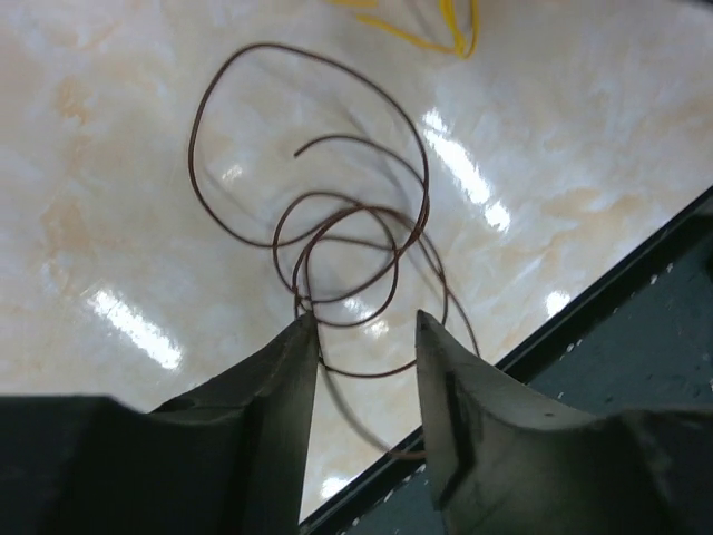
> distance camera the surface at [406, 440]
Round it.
The surface at [406, 440] lies at roughly 23 cm from the camera.
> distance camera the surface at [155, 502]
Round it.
The surface at [155, 502] lies at roughly 4 cm from the camera.
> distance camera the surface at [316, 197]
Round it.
The surface at [316, 197] lies at roughly 18 cm from the camera.
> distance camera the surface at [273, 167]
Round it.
The surface at [273, 167] lies at roughly 18 cm from the camera.
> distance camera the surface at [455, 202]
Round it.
The surface at [455, 202] lies at roughly 20 cm from the camera.
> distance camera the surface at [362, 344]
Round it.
The surface at [362, 344] lies at roughly 21 cm from the camera.
